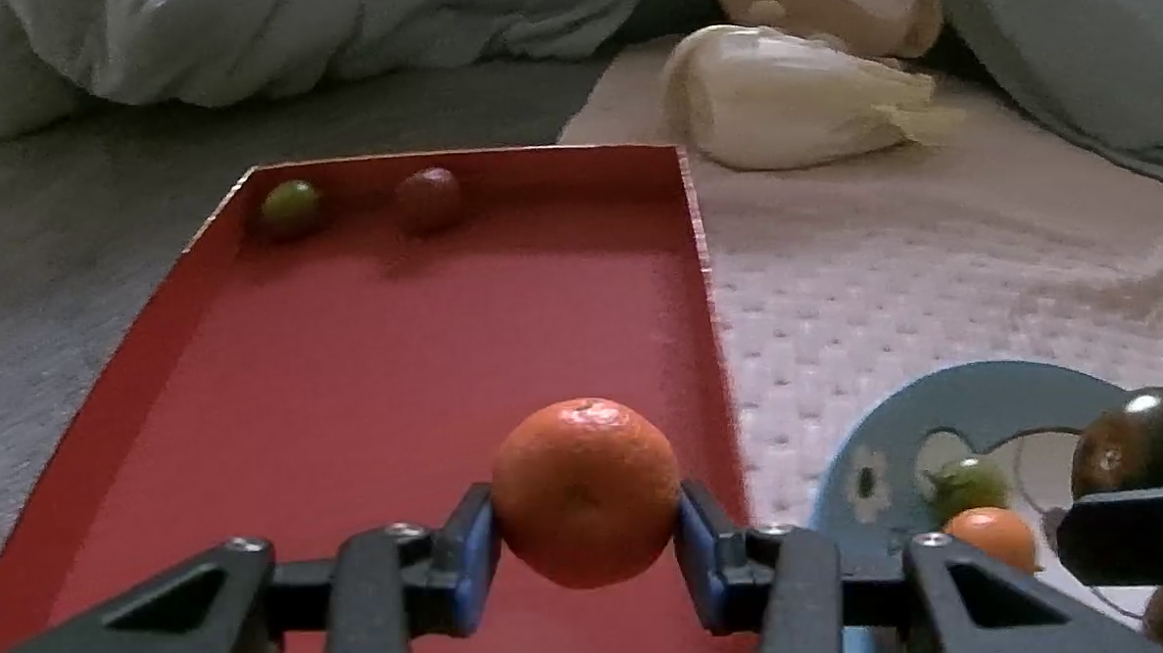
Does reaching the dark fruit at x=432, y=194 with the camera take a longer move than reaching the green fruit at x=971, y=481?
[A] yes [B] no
A
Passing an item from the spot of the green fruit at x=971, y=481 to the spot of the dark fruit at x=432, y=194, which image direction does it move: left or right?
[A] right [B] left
B
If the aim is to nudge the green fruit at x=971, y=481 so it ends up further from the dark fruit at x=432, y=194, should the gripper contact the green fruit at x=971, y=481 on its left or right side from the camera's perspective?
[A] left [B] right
A
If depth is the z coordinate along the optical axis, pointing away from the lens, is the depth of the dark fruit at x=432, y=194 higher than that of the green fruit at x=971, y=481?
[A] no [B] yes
B
